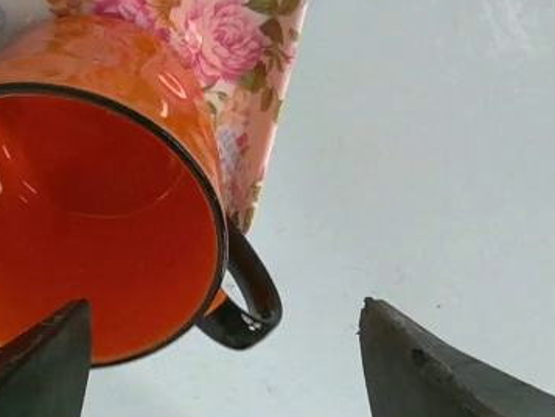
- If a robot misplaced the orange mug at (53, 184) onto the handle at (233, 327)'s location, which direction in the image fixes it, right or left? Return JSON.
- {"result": "left"}
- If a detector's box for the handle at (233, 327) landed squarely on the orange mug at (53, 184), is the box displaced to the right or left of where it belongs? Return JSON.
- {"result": "left"}
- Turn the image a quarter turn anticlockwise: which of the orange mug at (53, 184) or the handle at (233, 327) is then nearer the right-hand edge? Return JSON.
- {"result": "the handle"}
